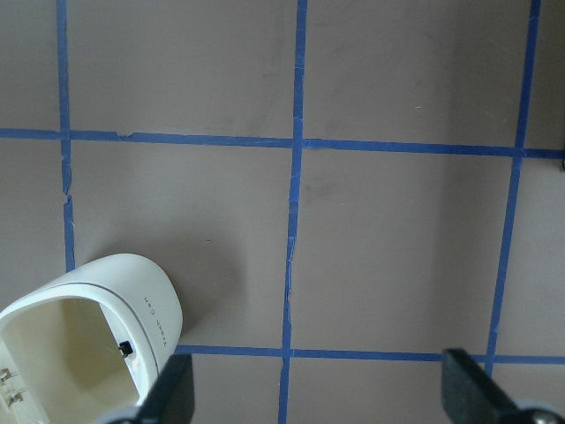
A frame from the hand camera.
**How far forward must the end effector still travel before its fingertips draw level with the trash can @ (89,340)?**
Approx. 27.2cm.

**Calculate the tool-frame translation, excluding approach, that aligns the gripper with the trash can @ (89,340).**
Move the gripper 22.3cm left and 10.6cm down.

